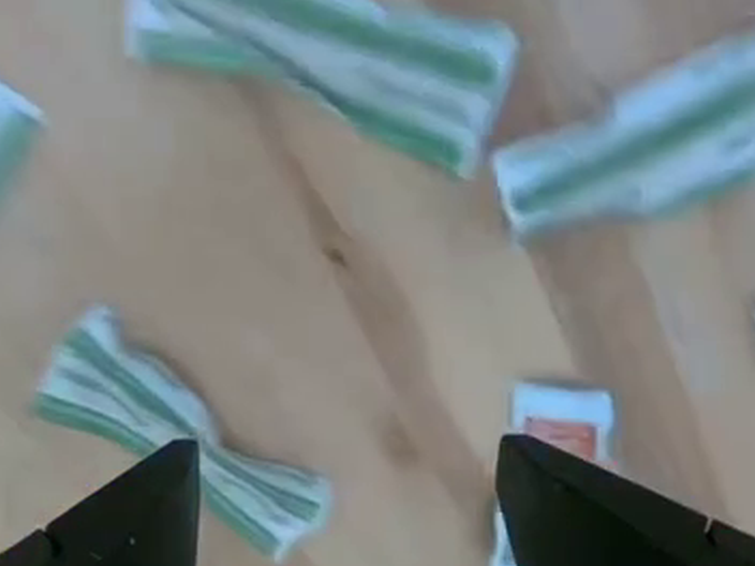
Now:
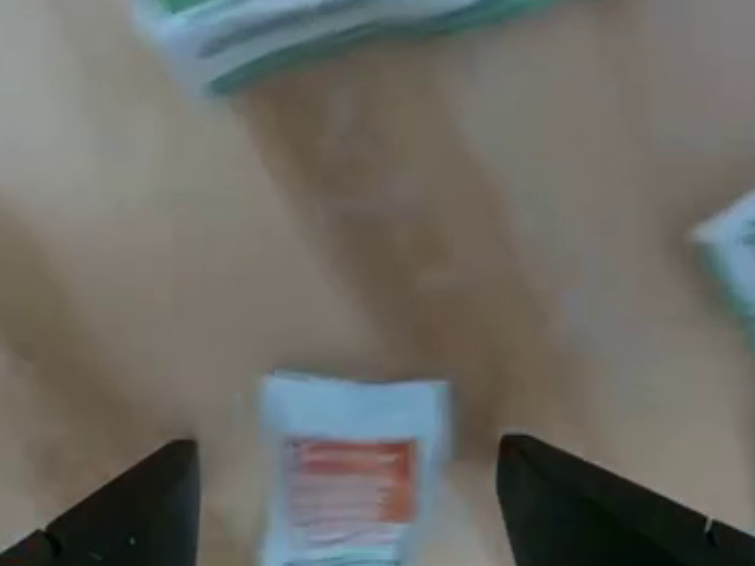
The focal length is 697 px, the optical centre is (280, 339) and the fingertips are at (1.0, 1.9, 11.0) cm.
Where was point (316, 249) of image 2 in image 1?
[557, 320]
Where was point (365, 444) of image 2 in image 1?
[568, 424]
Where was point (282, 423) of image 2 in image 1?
[526, 409]
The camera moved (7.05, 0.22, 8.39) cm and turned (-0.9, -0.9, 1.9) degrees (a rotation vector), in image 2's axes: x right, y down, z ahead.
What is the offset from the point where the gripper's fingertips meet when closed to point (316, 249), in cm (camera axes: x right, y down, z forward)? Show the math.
In image 1: (557, 320)
Lens distortion: small
Without the rotation = (557, 320) rotated by (0.9, 0.9, -1.9) degrees = (569, 299)
Parallax in x = 569 - 316 = 253 px
Pixels from centre = 569 - 280 = 289 px
Depth = (focal length · move right - pixels from centre · move ahead) / parallax = (697 · 7.05 - 289 · 8.39) / 253 = (4913.85 - 2424.71) / 253 = 2489.14 / 253 = 9.8 cm
Right of the camera = (x - centre x) · depth / focal length = (316 - 280) · 9.8 / 697 = 0.5 cm
Down from the camera = (y - centre y) · depth / focal length = (249 - 339) · 9.8 / 697 = -1.3 cm
Offset = (right, down, depth) - fingertips = (0.5, -1.3, 9.8) - (1.0, 1.9, 11.0) = (-0.5, -3.2, -1.2) cm
Between the fingers? no
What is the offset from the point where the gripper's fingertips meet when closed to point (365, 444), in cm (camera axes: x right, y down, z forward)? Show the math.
In image 1: (568, 424)
Lens distortion: small
Without the rotation = (568, 424) rotated by (0.9, 0.9, -1.9) degrees = (583, 404)
Parallax in x = 583 - 365 = 218 px
Pixels from centre = 583 - 280 = 303 px
Depth = (focal length · move right - pixels from centre · move ahead) / parallax = (697 · 7.05 - 303 · 8.39) / 218 = (4913.85 - 2542.17) / 218 = 2371.68 / 218 = 10.9 cm
Right of the camera = (x - centre x) · depth / focal length = (365 - 280) · 10.9 / 697 = 1.3 cm
Down from the camera = (y - centre y) · depth / focal length = (444 - 339) · 10.9 / 697 = 1.6 cm
Offset = (right, down, depth) - fingertips = (1.3, 1.6, 10.9) - (1.0, 1.9, 11.0) = (0.3, -0.3, -0.1) cm
Between the fingers? yes
